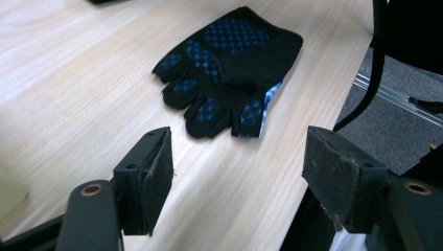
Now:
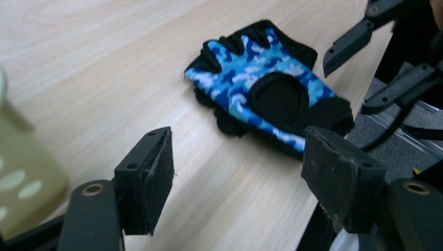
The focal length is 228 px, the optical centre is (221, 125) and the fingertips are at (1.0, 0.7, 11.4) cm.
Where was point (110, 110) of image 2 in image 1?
[75, 116]
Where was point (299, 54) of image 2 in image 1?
[281, 41]
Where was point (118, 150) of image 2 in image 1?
[84, 157]
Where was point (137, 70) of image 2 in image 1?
[104, 72]
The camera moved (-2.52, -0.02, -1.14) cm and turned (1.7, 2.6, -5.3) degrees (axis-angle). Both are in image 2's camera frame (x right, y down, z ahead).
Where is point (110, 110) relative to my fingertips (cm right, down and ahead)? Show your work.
In image 1: (75, 116)
Lens distortion: small
With the camera's turn undone = (75, 116) rotated by (-1.7, -2.6, 5.3) degrees = (61, 108)
Disparity in x = 61 - 110 = -49 px
Pixels from centre = 61 - 221 = -160 px
Depth = (focal length * move right - pixels from centre * move ahead) / disparity = (228 * (-2.52) - (-160) * (-1.14)) / (-49) = (-574.56 - 182.4) / (-49) = -756.96 / (-49) = 15.4 cm
Right of the camera = (x - centre x) * depth / focal length = (110 - 221) * 15.4 / 228 = -7.5 cm
Down from the camera = (y - centre y) * depth / focal length = (110 - 125) * 15.4 / 228 = -1.0 cm
Offset = (right, down, depth) - fingertips = (-7.5, -1.0, 15.4) - (1.0, 0.7, 11.4) = (-8.5, -1.7, 4.0) cm
Is that point where the fingertips would close? no
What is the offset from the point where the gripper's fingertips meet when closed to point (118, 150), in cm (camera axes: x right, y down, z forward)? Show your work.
In image 1: (84, 157)
Lens distortion: small
With the camera's turn undone = (84, 157) rotated by (-1.7, -2.6, 5.3) degrees = (66, 151)
Disparity in x = 66 - 118 = -52 px
Pixels from centre = 66 - 221 = -155 px
Depth = (focal length * move right - pixels from centre * move ahead) / disparity = (228 * (-2.52) - (-155) * (-1.14)) / (-52) = (-574.56 - 176.7) / (-52) = -751.26 / (-52) = 14.4 cm
Right of the camera = (x - centre x) * depth / focal length = (118 - 221) * 14.4 / 228 = -6.5 cm
Down from the camera = (y - centre y) * depth / focal length = (150 - 125) * 14.4 / 228 = 1.6 cm
Offset = (right, down, depth) - fingertips = (-6.5, 1.6, 14.4) - (1.0, 0.7, 11.4) = (-7.5, 0.9, 3.0) cm
Is that point where the fingertips would close? no
